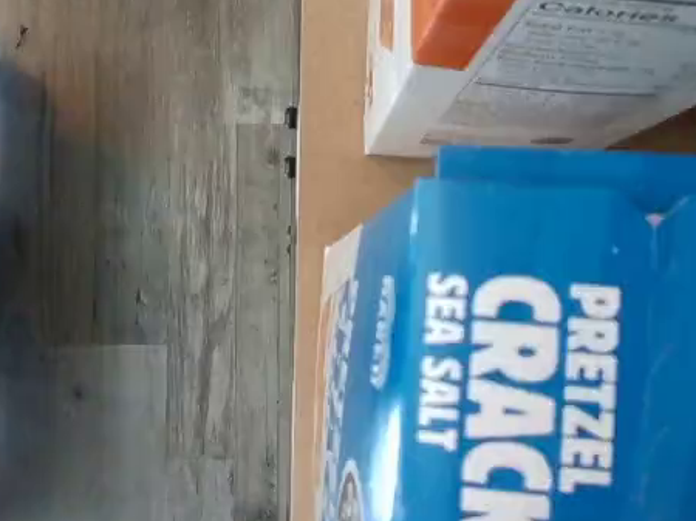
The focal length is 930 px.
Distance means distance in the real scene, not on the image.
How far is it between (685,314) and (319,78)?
0.756ft

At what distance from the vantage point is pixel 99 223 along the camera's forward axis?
101.8cm

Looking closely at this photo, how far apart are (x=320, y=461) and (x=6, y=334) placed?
859 millimetres

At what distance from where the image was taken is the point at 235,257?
1.02 m

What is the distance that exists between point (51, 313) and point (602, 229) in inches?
38.11

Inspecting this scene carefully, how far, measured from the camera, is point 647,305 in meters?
0.11

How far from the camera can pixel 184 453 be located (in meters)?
1.01

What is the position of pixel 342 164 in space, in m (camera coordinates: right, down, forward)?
(-0.002, -0.033, 0.324)

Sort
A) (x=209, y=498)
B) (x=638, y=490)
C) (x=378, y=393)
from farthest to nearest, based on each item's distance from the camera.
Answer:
(x=209, y=498) → (x=378, y=393) → (x=638, y=490)

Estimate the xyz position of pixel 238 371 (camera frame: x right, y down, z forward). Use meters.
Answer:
(-0.119, 0.122, 1.021)

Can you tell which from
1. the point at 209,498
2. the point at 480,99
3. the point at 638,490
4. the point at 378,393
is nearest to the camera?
the point at 638,490

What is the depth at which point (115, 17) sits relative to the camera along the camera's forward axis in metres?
1.03

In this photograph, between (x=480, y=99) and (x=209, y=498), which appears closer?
(x=480, y=99)

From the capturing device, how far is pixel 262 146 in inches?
40.63

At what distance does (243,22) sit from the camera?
1035 millimetres

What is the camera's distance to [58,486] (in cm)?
100.6

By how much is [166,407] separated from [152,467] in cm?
6.5

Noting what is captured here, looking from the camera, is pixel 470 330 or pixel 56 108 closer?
pixel 470 330

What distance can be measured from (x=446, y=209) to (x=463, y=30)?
0.07 metres

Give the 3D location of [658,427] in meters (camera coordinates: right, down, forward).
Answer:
(0.036, 0.020, 0.111)

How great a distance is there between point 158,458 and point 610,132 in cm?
84.4

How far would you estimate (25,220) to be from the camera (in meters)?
1.01

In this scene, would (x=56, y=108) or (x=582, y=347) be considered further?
(x=56, y=108)
